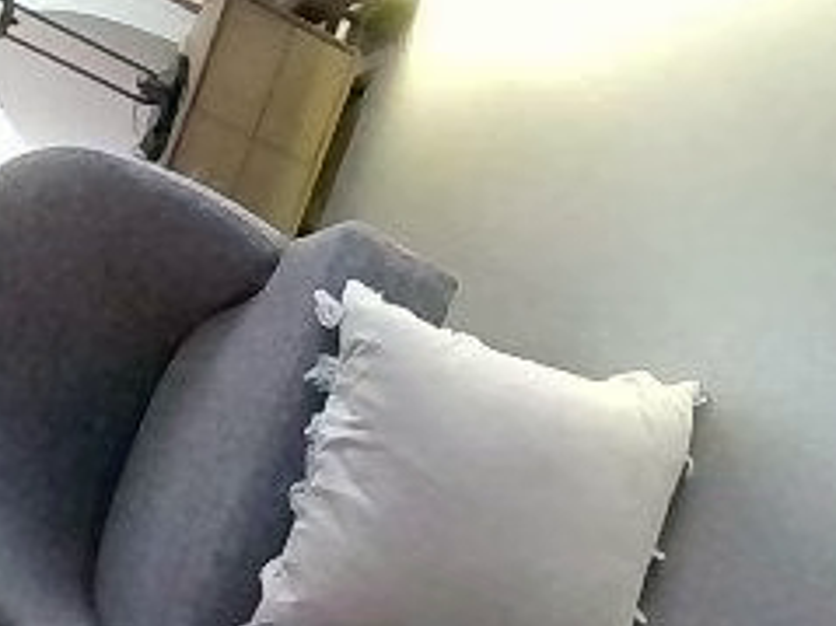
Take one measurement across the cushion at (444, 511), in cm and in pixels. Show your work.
Physical span ≈ 35.4 cm
Edges: (310, 471), (645, 572)
Span in the image = √((645 − 310)² + (572 − 471)²) = 350 px
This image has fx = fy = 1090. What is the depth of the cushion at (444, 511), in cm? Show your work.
Distance = focal length × physical span ÷ span in the image = 1090 × 35.4 ÷ 350 = 110.2 cm
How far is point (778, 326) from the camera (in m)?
1.14
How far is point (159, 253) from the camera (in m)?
1.48
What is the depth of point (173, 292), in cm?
154.7
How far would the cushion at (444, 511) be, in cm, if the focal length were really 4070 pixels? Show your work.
Distance = focal length × physical span ÷ span in the image = 4070 × 35.4 ÷ 350 = 411.7 cm
